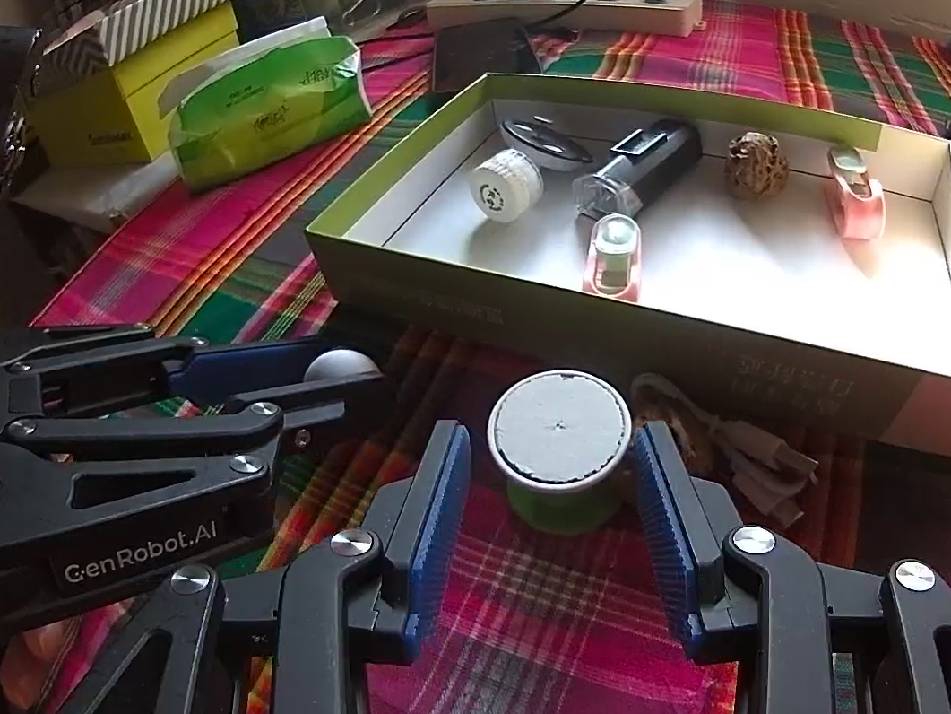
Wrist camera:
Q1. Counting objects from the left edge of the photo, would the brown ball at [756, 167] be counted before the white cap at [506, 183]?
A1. no

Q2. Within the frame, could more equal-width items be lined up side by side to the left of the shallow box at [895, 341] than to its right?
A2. yes

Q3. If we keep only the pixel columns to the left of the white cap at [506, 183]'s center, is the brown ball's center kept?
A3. no

